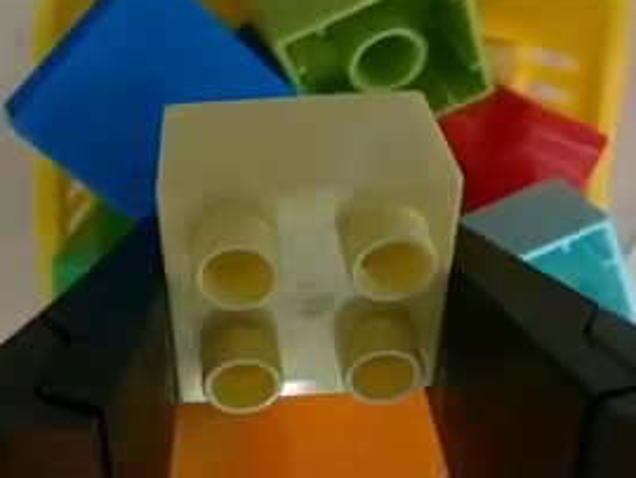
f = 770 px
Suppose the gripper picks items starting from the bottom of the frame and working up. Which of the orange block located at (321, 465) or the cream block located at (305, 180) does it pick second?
the cream block
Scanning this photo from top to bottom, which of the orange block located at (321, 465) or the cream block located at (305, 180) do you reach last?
the orange block
